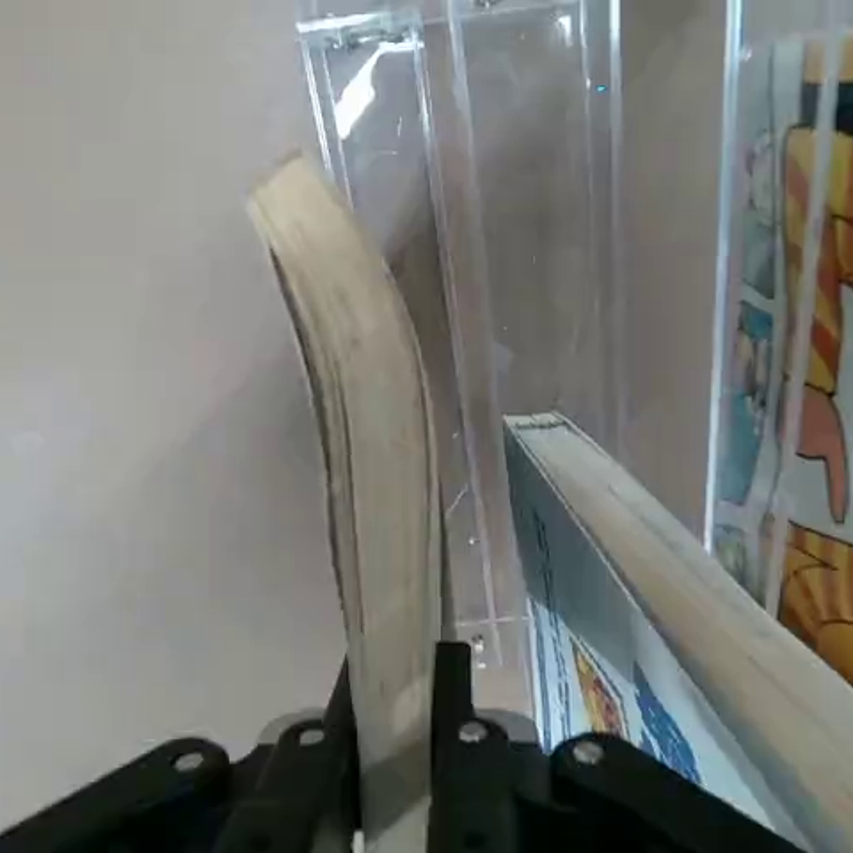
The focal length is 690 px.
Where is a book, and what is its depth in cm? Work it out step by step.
Location: (349, 311)
Opposite edges: (314, 166), (428, 789)
Size in pixels = √((428 - 314)² + (789 - 166)²) = 633 px
Physical size ≈ 10.9 cm
Distance from the camera = focal length · physical size / size in pixels = 690 · 10.9 / 633 = 11.9 cm
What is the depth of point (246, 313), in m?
0.317
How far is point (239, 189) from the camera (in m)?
0.293
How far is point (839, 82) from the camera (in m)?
0.106
